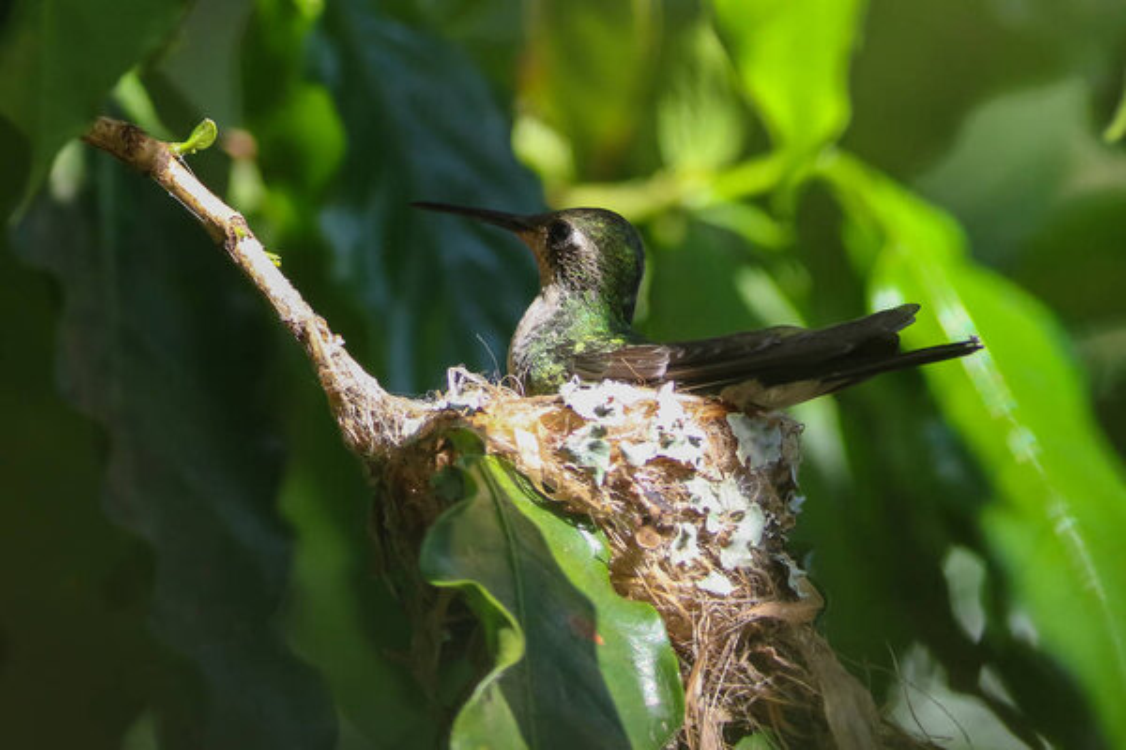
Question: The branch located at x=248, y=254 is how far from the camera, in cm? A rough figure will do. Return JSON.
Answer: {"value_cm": 23}

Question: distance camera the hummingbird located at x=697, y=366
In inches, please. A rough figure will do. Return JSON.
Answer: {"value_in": 11}

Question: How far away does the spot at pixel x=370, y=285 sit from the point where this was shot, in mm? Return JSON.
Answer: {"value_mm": 289}

